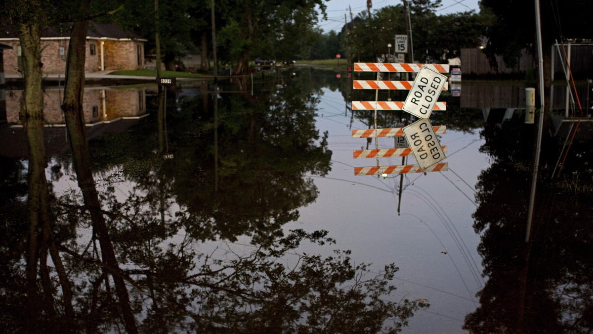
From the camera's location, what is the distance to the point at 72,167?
12.6 meters

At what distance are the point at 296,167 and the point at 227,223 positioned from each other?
169 inches

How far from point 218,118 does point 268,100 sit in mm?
8091

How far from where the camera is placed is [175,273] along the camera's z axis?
6574 millimetres

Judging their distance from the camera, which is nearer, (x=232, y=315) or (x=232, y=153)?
(x=232, y=315)

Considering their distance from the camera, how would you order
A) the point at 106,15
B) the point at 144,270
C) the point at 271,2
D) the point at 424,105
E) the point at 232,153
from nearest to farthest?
the point at 144,270
the point at 232,153
the point at 424,105
the point at 106,15
the point at 271,2

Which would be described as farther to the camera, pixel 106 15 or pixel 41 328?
pixel 106 15

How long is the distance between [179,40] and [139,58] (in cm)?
462

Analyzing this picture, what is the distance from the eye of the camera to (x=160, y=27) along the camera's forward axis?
3422cm

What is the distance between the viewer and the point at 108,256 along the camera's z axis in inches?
280

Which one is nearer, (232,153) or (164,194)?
(164,194)

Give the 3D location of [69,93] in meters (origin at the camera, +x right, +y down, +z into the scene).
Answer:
(-7.96, -2.58, 24.34)

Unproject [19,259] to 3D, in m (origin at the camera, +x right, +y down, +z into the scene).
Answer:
(-2.81, 0.93, 7.04)

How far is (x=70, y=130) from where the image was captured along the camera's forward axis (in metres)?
18.5

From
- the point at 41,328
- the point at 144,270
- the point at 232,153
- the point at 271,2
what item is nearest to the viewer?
the point at 41,328

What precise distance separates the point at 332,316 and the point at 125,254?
2646 mm

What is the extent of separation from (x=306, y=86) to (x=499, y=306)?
128 feet

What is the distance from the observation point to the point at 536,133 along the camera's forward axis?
57.2 ft

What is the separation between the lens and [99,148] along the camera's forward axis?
15.1 m

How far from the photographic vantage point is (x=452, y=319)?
5.38 meters

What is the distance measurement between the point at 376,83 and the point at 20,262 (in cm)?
1250

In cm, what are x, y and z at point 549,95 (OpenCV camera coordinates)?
(1096, -308, 3005)

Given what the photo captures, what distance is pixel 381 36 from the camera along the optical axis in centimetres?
6303
